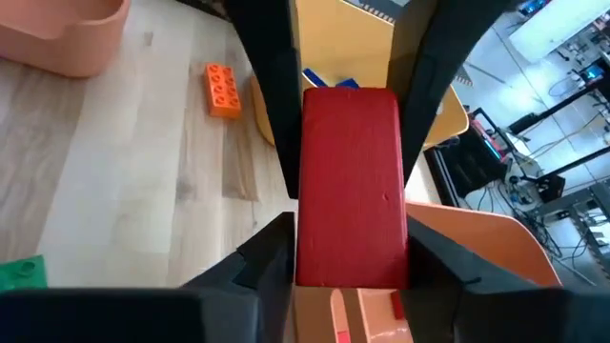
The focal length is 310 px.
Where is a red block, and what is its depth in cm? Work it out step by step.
Position in the image: (353, 217)
Endpoints: (351, 89), (351, 287)
Size in the image = 287 − 89 = 198 px
Real size ≈ 5.8 cm
Depth = focal length × real size / size in the image = 310 × 5.8 / 198 = 9.1 cm
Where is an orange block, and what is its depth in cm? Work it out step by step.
Position in the image: (223, 101)
Endpoints: (206, 93), (236, 88)
Size in the image = √((236 − 206)² + (93 − 88)²) = 30 px
Real size ≈ 3.5 cm
Depth = focal length × real size / size in the image = 310 × 3.5 / 30 = 36.2 cm
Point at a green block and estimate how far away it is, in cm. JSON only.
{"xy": [22, 272], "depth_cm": 18.8}
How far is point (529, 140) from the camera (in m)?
3.185
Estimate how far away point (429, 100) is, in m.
0.095
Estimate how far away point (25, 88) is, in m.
0.263
